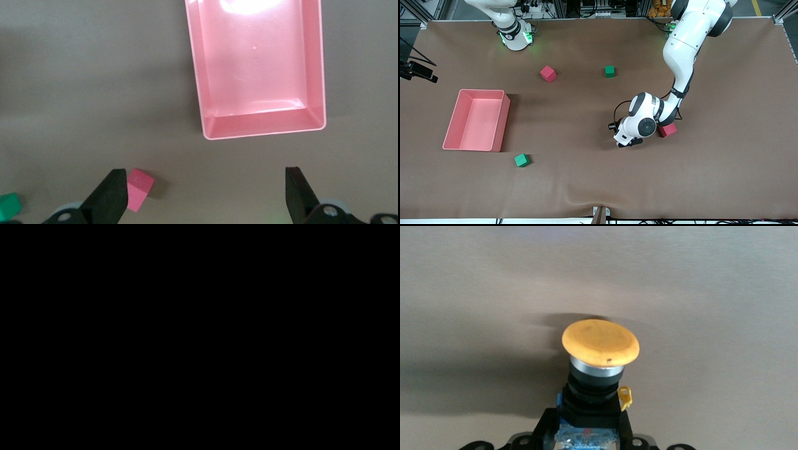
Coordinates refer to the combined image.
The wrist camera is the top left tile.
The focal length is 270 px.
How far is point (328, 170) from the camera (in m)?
0.650
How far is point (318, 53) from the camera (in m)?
0.510
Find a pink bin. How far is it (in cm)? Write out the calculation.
Pixel: (316, 44)
Edge pixels: (193, 58), (322, 42)
Size in pixels = √((322 − 193)² + (58 − 42)²) = 130 px
Real size ≈ 24.3 cm
Depth = focal length × real size ÷ size in pixels = 270 × 24.3 ÷ 130 = 50.5 cm
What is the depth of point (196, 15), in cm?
55.4
